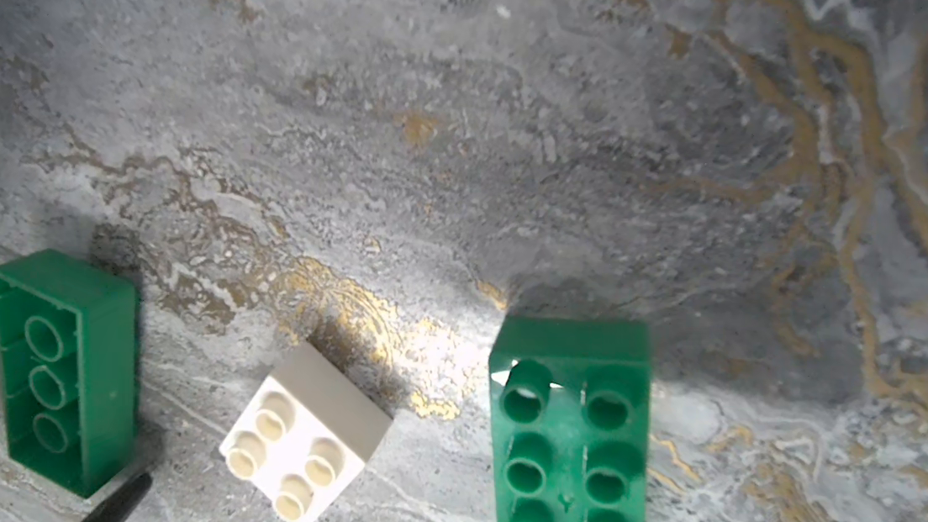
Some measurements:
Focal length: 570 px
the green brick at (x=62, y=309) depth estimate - 6 inches.
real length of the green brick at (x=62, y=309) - 3 inches.
